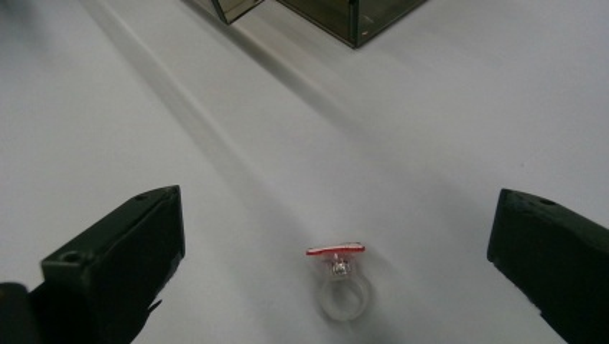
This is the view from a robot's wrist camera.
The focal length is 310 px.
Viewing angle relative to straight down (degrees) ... 30
